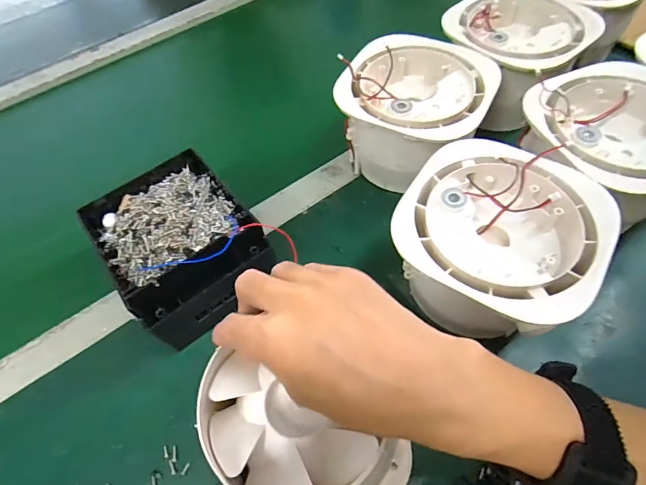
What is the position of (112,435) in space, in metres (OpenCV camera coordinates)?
(-0.167, 0.153, 0.312)

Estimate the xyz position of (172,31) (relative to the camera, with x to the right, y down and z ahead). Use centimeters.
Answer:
(-25.2, -35.4, 66.0)

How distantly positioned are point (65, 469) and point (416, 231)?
12.65 inches

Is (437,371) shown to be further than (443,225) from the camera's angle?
No

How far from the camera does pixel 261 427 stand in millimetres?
236

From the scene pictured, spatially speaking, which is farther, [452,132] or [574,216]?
[452,132]

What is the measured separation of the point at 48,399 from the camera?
0.330 meters

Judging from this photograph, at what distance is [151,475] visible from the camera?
295mm

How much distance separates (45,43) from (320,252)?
0.751m

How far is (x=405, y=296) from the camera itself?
356 mm

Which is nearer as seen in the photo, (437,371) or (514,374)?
(437,371)

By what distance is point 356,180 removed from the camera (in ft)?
1.452

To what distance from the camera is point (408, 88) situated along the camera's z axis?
1.408 feet

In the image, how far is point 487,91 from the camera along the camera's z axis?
36.5cm

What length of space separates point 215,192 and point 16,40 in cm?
65.8

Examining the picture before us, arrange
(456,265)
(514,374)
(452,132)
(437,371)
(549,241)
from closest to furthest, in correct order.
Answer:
(437,371) < (514,374) < (456,265) < (549,241) < (452,132)

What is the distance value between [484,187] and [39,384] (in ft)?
1.347

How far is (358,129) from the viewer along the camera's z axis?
0.388m

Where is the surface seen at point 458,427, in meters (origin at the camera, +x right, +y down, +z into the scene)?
(0.061, 0.083, 0.176)

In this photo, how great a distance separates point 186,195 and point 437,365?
0.268 m

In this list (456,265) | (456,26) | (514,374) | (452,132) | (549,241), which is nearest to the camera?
(514,374)

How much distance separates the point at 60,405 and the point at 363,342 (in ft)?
0.950

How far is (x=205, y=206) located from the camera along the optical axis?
350mm
